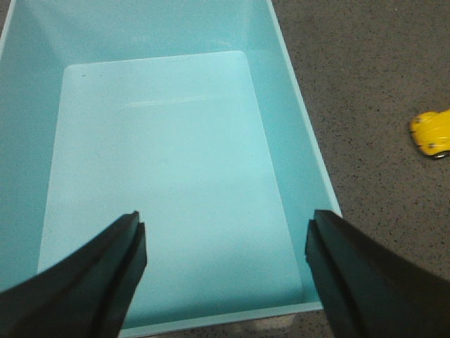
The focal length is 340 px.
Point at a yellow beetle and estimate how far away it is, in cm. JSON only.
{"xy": [430, 127], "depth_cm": 33.3}
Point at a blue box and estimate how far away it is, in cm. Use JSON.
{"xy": [158, 108], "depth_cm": 37.8}
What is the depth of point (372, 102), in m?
0.390
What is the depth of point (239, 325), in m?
0.271
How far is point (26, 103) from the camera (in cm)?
31.0
